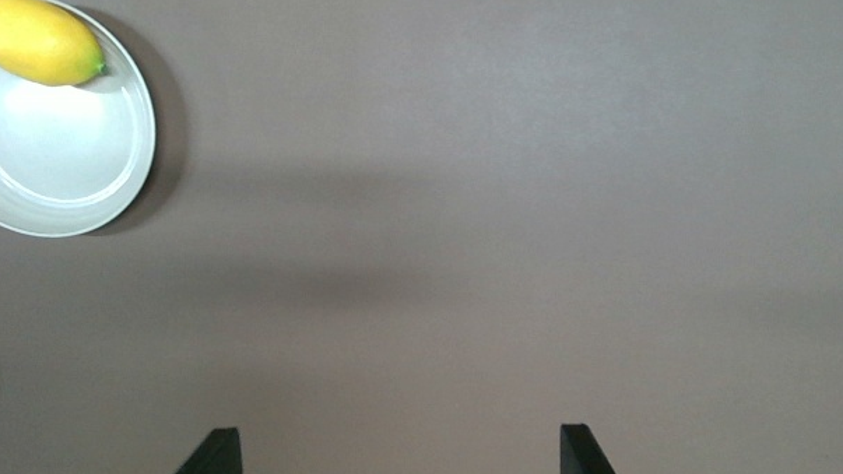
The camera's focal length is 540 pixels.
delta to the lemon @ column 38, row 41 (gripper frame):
28.7 cm to the left, 17.7 cm up and 26.3 cm forward
